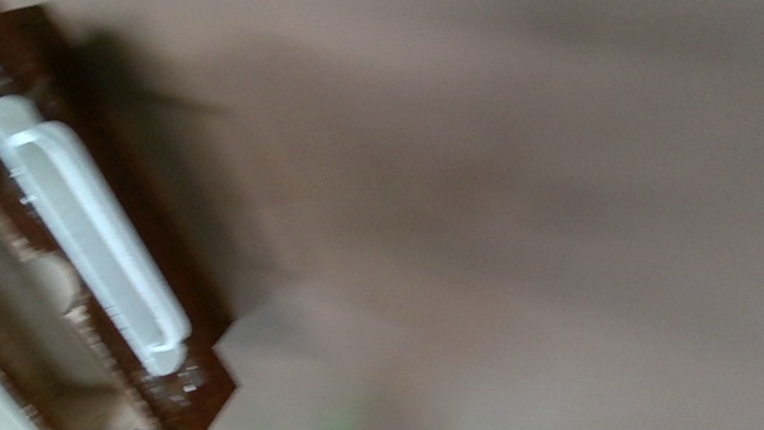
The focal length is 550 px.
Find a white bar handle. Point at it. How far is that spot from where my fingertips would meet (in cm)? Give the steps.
Where the fingertips would meet: at (318, 414), depth ≈ 16.3 cm
White bar handle: at (84, 237), depth ≈ 35.3 cm
Forward = object depth - fingertip depth = 35.3 - 16.3 = 19.0 cm
Right of the fingertips ≈ -16.5 cm
Down from the fingertips ≈ -5.2 cm
Straight-line distance = √(forward² + right² + down²) = √(19.0² + (-16.5)² + (-5.2)²) = 25.7 cm
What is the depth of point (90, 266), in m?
0.356
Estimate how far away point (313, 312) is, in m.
0.552
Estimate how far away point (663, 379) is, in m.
0.439
